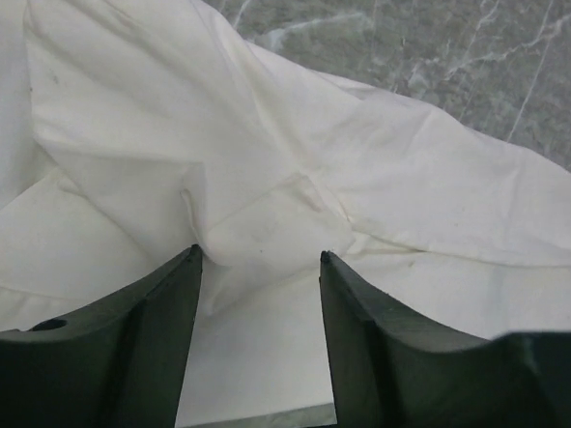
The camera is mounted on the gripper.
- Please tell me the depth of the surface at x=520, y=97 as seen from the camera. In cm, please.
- 40 centimeters
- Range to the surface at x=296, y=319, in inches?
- 11 inches
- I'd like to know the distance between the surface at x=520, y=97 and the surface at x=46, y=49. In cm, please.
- 43 centimeters
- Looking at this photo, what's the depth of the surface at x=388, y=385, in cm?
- 6 centimeters
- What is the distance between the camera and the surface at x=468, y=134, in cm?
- 34 centimeters
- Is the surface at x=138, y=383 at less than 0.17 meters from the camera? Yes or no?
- yes
